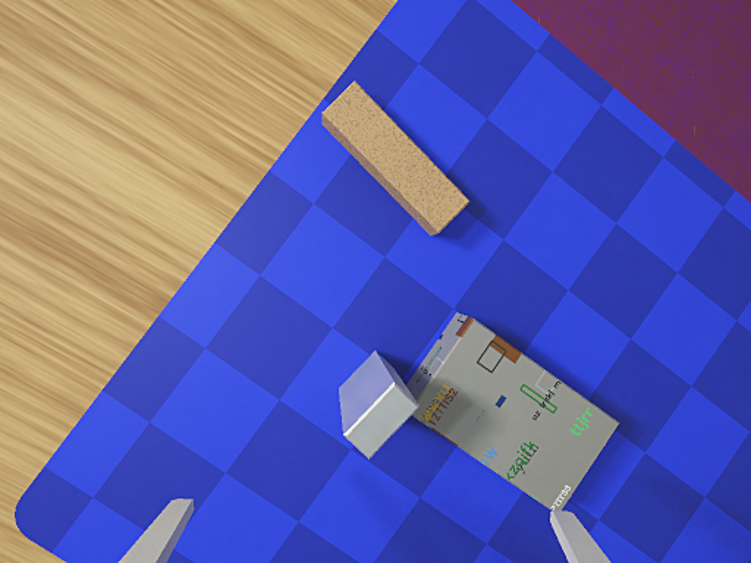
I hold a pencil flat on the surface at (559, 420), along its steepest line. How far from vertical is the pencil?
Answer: About 90°
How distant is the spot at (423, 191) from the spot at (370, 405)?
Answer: About 0.100 m
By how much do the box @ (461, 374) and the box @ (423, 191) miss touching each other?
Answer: About 0.041 m
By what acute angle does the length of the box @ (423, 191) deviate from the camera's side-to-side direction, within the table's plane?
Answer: About 45°
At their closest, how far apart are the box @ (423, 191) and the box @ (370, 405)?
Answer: About 0.063 m
